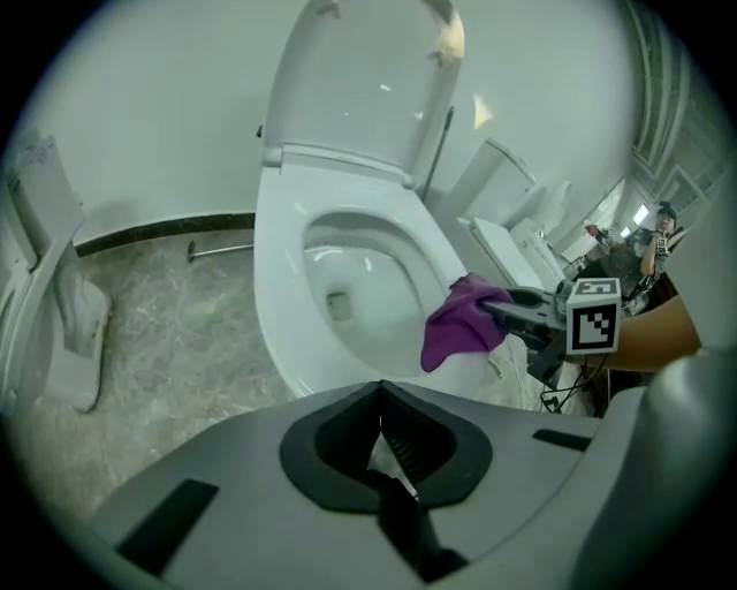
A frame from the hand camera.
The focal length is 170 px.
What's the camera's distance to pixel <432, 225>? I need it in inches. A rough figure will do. 15 in.
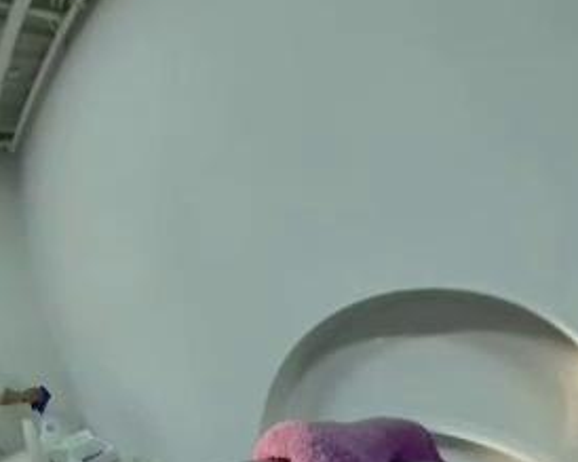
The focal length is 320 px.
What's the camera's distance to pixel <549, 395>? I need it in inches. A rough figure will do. 7 in.
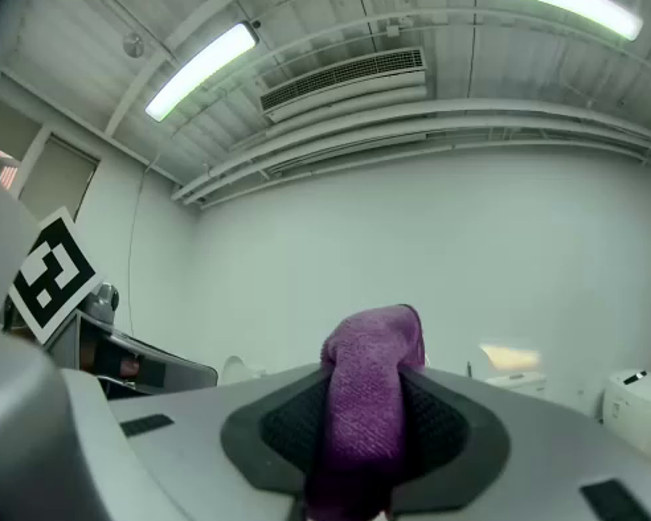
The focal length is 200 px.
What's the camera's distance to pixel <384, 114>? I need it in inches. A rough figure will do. 52 in.
